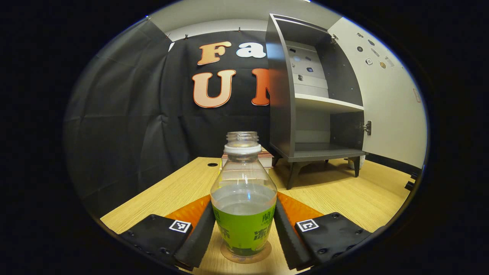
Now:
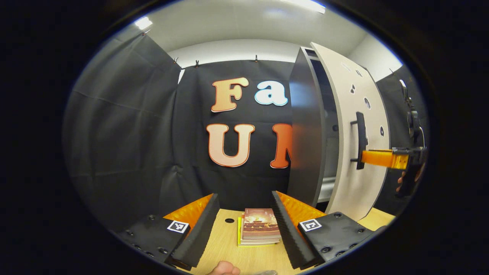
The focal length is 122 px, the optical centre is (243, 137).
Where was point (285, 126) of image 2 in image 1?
[263, 70]
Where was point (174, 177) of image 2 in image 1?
[159, 125]
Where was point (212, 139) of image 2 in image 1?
[197, 85]
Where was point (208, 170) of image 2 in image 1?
[192, 116]
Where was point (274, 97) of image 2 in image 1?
[254, 52]
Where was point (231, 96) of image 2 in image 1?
[215, 53]
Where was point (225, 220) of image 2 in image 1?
[207, 164]
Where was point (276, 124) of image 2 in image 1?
[255, 69]
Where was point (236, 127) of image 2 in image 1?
[219, 73]
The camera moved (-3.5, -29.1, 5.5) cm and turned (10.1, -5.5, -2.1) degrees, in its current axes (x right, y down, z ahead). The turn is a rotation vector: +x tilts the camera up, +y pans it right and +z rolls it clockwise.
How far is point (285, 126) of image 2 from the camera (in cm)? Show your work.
Same point in image 1: (263, 70)
Lens distortion: too large to triangulate
Estimated depth ≈ 69.4 cm
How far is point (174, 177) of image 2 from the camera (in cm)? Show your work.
Same point in image 1: (159, 125)
Lens distortion: too large to triangulate
Estimated depth ≈ 70.8 cm
